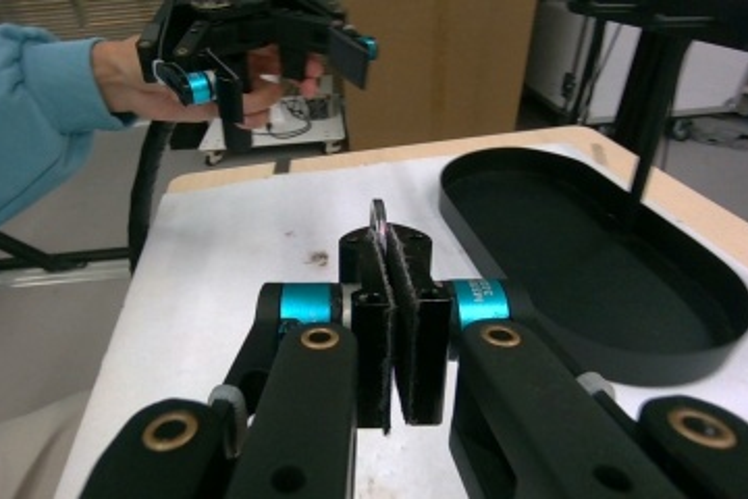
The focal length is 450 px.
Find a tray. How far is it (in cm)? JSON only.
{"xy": [640, 302], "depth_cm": 33.2}
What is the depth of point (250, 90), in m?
0.317
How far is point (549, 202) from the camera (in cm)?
45.1
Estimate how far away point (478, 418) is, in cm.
7.0
